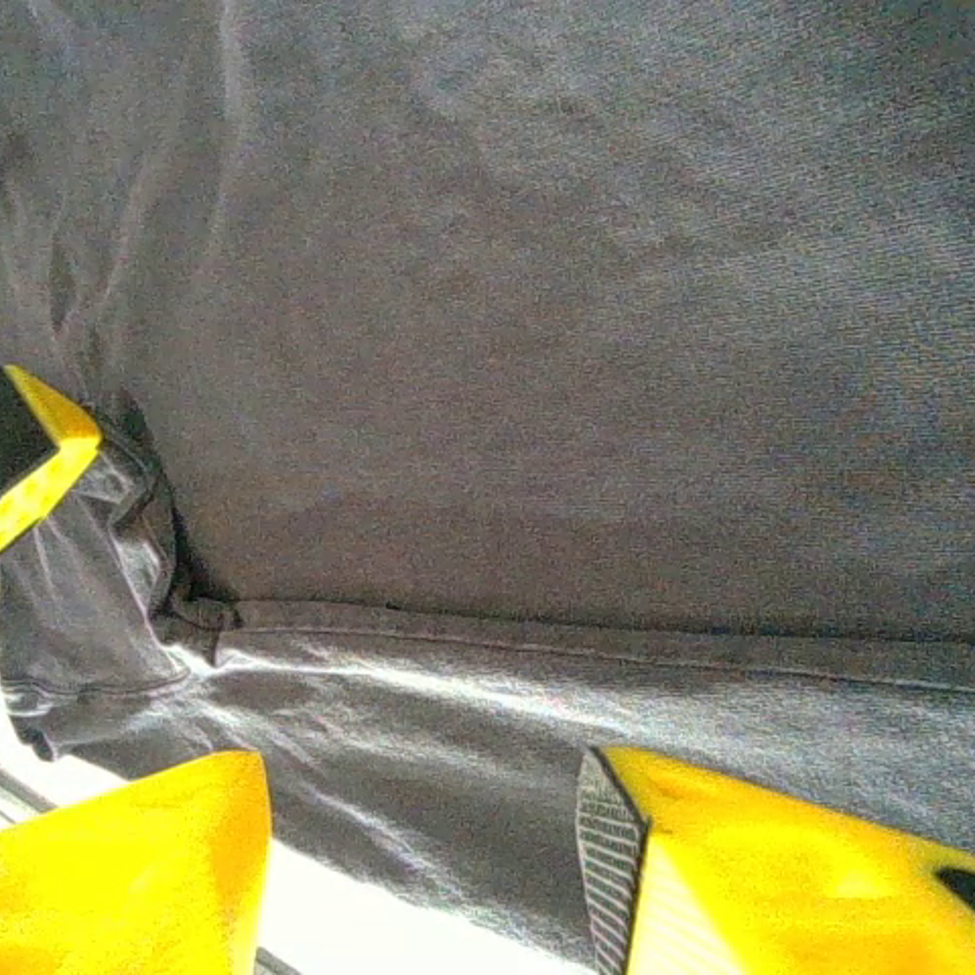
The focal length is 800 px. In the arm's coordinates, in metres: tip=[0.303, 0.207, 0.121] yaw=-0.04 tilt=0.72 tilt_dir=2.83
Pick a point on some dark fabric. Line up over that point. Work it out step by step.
Dark fabric: at (638, 319)
Where the gripper would land: (750, 537)
Error right in the picture ~ -0.028 m
Error up in the picture ~ 0.046 m
Picture right, in the arm's axes = (cos(yaw), sin(yaw)) = (cos(-0.04), sin(-0.04)) = (0.999, -0.040)
Picture up, in the arm's axes = (-sin(yaw), cos(yaw)) = (0.040, 0.999)
Move = error right * picture right + error up * picture up = -0.028 * (0.999, -0.040) + 0.046 * (0.040, 0.999) = (-0.026, 0.047) m
New position = tip + move = (0.303, 0.207) + (-0.026, 0.047) = (0.277, 0.254) m
Distance to move = sqrt((-0.026)**2 + 0.047**2) = 0.054 m
Lined up before the move (within 0.02 m)? 0.054 >= 0.02, so no
